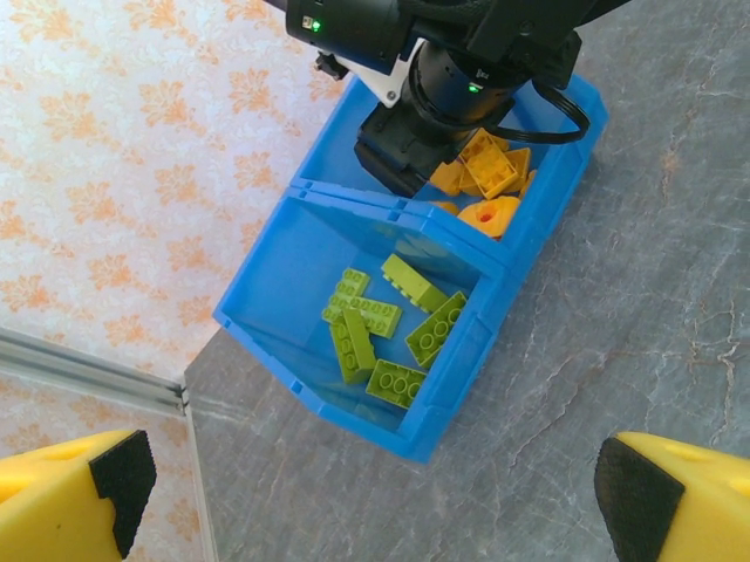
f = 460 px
Question: From the viewpoint of someone looking out from the camera, is the orange lego at <493, 172> on their right or left?
A) left
B) right
Answer: B)

Question: If the photo were flipped upside down, which of the orange lego at <493, 172> or the small green brick at <402, 275> would end up nearer the top edge?
A) the small green brick
B) the orange lego
Answer: A)

